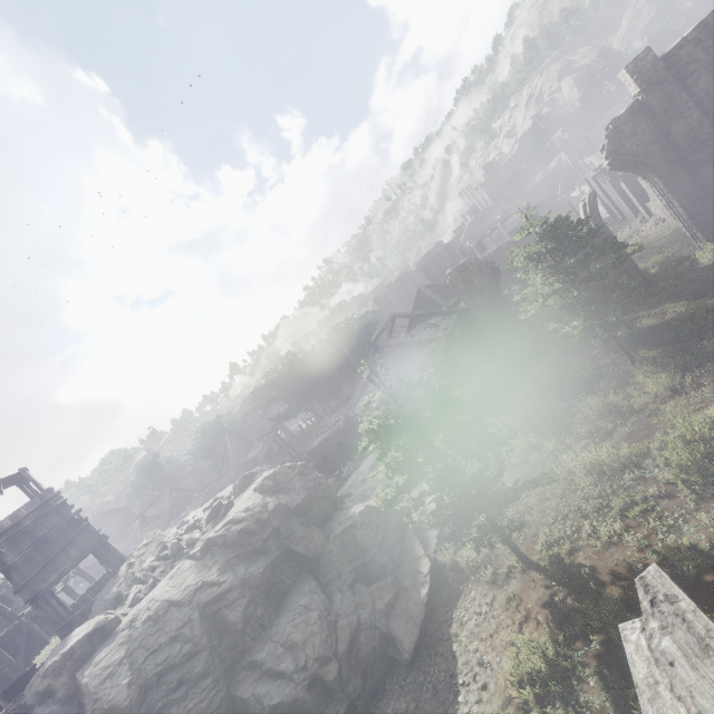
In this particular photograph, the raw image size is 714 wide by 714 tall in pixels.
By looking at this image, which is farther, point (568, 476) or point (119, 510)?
point (119, 510)

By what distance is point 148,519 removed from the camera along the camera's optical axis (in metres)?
42.6

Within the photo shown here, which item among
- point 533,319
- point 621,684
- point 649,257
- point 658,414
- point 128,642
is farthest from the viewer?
point 533,319

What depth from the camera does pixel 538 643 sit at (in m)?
9.02

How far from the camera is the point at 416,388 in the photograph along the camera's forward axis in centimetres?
1133

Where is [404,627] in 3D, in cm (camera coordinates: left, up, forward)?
(-155, -883, 1166)

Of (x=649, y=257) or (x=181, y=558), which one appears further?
(x=649, y=257)

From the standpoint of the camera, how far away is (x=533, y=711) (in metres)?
8.08

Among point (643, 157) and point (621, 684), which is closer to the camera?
point (621, 684)

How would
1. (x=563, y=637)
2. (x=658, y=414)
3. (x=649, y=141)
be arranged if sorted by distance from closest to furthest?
(x=563, y=637), (x=658, y=414), (x=649, y=141)

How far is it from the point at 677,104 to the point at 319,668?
30.8 meters

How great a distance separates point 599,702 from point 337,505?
1235 centimetres

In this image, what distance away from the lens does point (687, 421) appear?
12.1m

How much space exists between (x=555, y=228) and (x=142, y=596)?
23.4 metres

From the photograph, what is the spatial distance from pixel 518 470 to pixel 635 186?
1266 inches

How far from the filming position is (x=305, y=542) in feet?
47.8

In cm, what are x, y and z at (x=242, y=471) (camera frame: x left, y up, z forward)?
(1204, -1204, 3759)

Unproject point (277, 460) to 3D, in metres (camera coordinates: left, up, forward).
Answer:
(9.18, -11.88, 41.09)

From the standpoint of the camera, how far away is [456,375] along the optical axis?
2428 cm

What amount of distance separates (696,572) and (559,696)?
4.25 meters

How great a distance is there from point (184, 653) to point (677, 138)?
32804 millimetres

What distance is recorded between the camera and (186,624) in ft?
38.9

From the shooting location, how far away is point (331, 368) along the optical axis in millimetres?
48750
